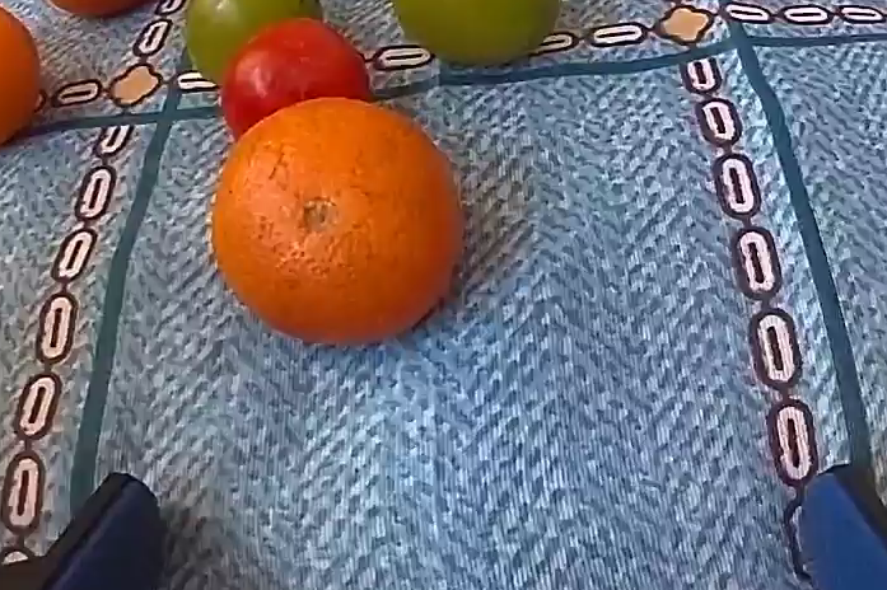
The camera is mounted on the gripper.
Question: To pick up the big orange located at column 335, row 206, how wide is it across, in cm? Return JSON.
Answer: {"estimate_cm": 3.8}

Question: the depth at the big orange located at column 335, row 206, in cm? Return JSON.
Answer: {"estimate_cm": 10.8}

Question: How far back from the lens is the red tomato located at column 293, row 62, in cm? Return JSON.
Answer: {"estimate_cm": 13.5}

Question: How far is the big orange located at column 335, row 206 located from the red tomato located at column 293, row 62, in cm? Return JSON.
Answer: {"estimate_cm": 4.1}

